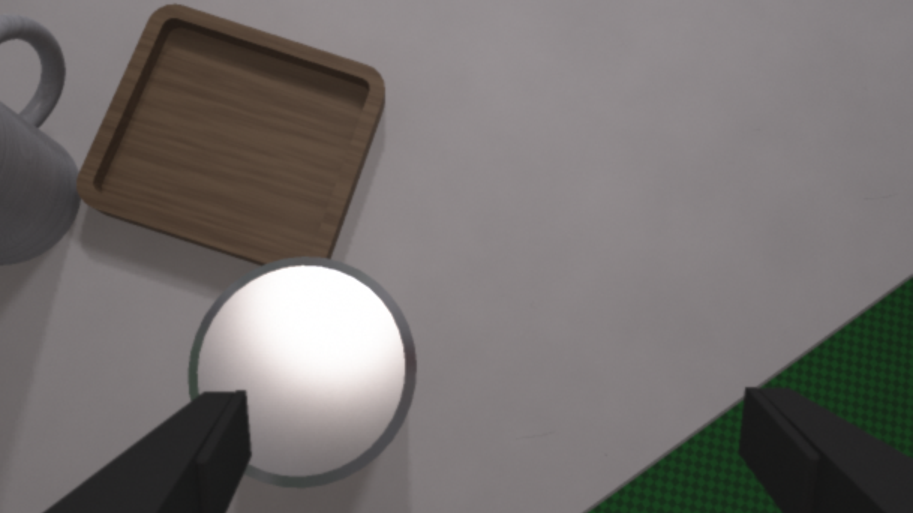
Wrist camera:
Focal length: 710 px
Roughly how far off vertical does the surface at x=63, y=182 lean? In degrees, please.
0
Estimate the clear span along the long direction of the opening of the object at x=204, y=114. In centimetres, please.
11
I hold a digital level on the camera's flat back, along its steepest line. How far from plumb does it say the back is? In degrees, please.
79
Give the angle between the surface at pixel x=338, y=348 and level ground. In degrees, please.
0
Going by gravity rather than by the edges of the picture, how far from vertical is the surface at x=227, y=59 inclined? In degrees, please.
90
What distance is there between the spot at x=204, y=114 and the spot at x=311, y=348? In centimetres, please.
17
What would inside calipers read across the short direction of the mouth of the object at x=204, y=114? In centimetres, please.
9
